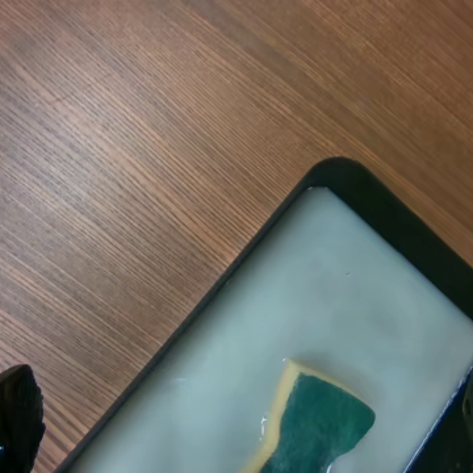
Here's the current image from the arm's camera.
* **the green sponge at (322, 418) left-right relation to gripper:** right
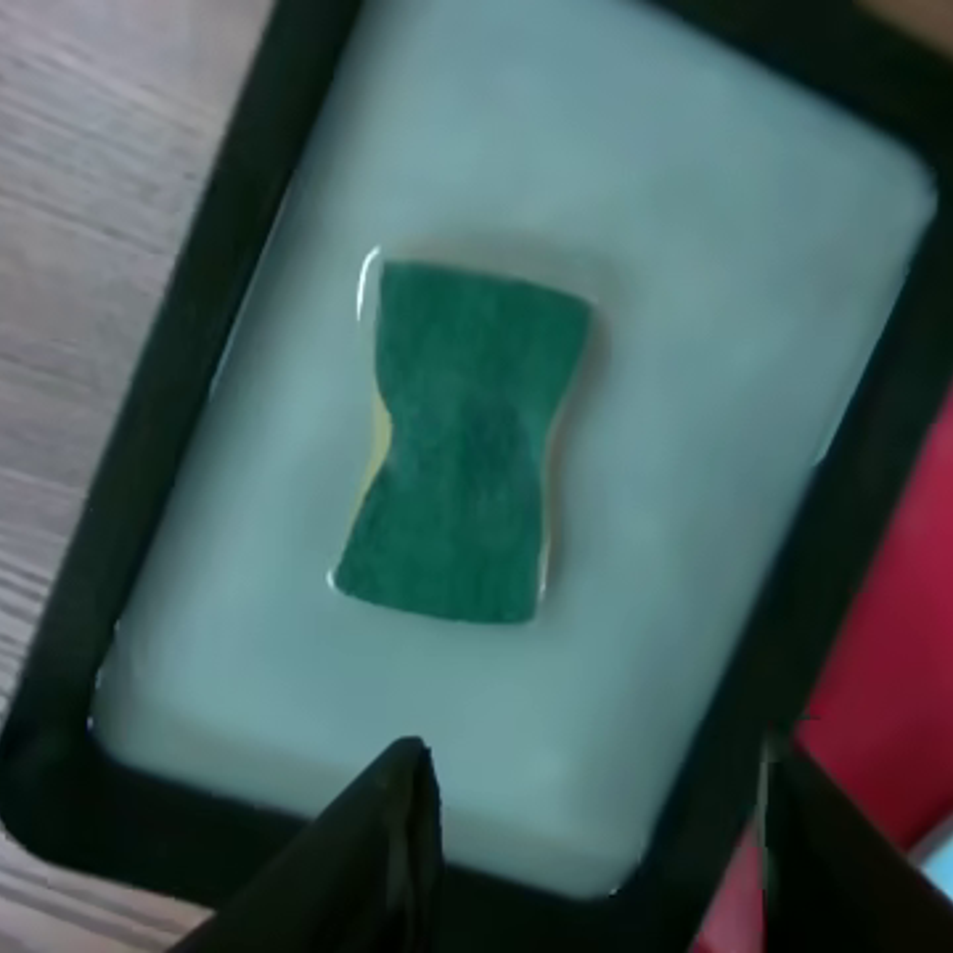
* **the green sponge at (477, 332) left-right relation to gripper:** left
